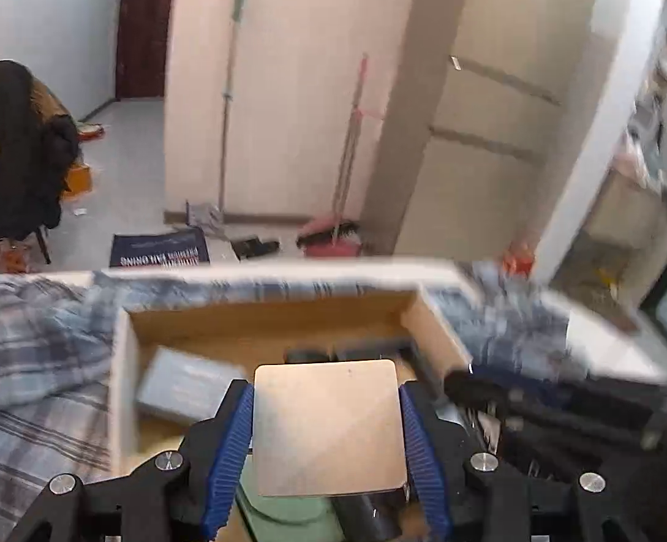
How far are the surface at (626,260) and the surface at (479,176) from each other (m)? Reply in plain English.
I get 1.8 meters.
Tell me: the surface at (479,176) or the surface at (552,158), which is nearer the camera? Reply in plain English.
The surface at (479,176) is closest.
Ranking the surface at (626,260) and the surface at (632,184) by distance from the camera, which comes out farther? Reply in plain English.
I'd go with the surface at (626,260).
What distance is the surface at (400,53) from the camera at (m)? Reply in plain English.
The surface at (400,53) sits about 1.4 meters away.
Please give distance of the surface at (288,106) from the surface at (389,106). Measure in m. Reply in plain English.
They're about 0.4 meters apart.
